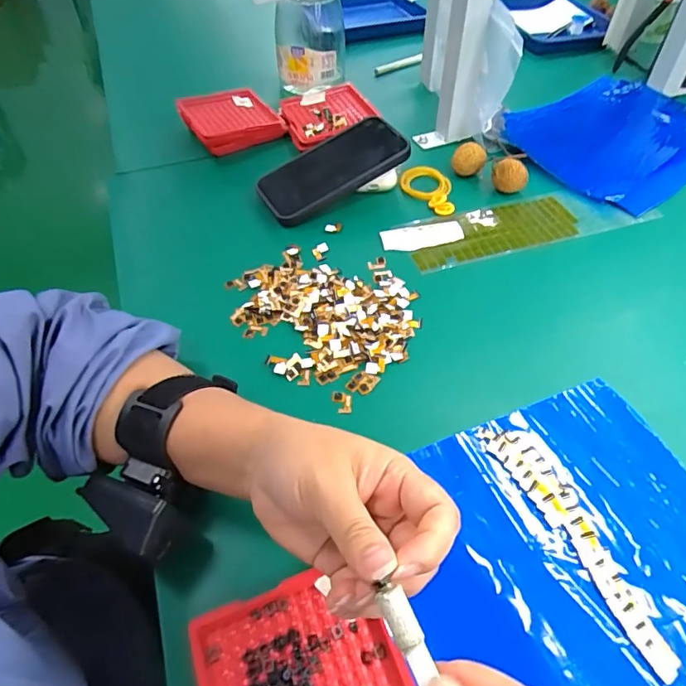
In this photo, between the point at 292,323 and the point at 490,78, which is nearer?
the point at 292,323

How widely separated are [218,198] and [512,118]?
0.360 metres

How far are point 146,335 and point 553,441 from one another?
0.287 m

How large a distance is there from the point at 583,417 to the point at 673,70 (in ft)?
1.806

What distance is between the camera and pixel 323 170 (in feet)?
1.698

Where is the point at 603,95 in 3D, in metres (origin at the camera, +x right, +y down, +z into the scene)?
(0.356, -0.339, 0.658)

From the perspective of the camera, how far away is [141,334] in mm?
322

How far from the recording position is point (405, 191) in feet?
1.750

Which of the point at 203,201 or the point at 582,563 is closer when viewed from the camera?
the point at 582,563

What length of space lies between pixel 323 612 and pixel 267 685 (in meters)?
0.044

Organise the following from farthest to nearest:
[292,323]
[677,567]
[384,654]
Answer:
1. [292,323]
2. [677,567]
3. [384,654]

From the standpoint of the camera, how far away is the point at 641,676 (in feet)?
0.848

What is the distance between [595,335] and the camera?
414mm

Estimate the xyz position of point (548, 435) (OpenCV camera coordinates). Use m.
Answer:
(0.144, 0.065, 0.345)

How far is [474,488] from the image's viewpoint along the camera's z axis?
32.4cm

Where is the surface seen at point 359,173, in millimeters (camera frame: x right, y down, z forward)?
(17, -172, 489)

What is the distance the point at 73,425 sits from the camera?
0.941 feet

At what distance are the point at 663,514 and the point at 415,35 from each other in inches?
30.38

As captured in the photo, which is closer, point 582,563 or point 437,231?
point 582,563

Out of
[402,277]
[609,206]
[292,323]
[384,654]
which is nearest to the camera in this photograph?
[384,654]

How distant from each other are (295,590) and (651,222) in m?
0.489

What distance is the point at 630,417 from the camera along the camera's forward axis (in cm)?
35.7

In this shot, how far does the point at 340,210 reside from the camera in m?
0.509
